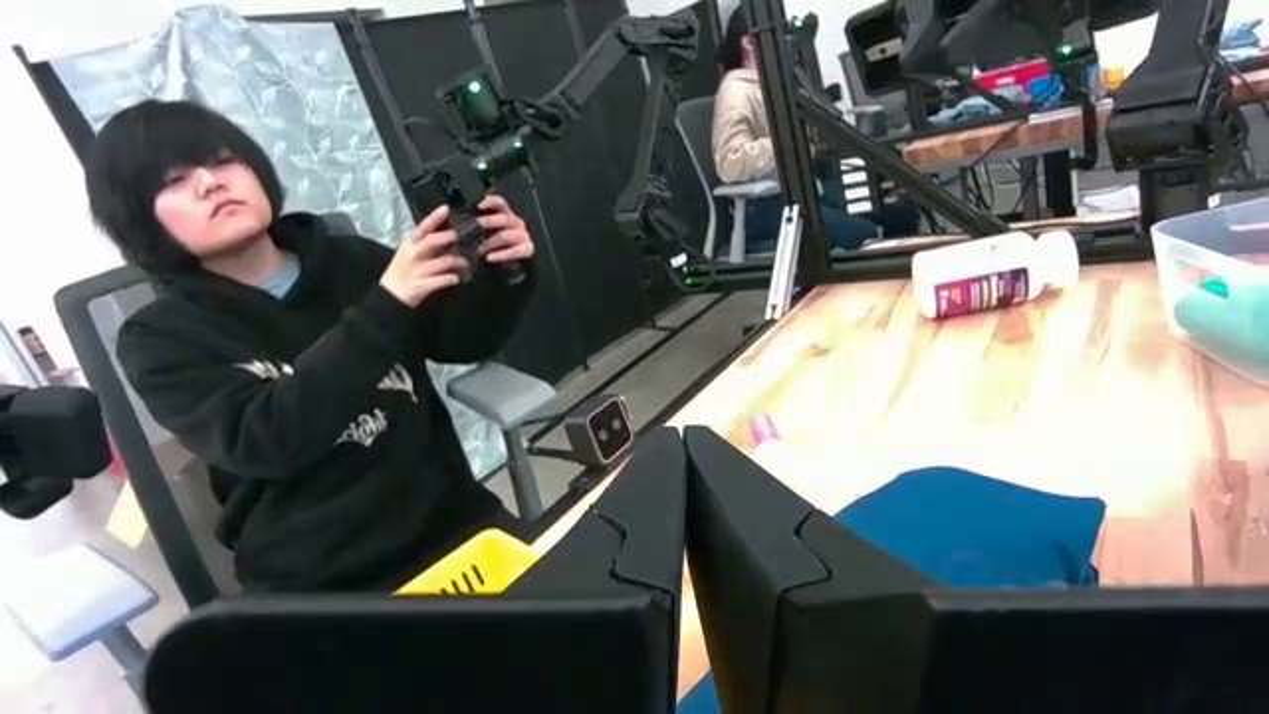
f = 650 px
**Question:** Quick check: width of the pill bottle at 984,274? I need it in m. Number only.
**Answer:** 0.065

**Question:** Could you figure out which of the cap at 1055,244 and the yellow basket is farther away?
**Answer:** cap

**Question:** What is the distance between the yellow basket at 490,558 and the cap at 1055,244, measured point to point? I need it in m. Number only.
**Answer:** 0.555

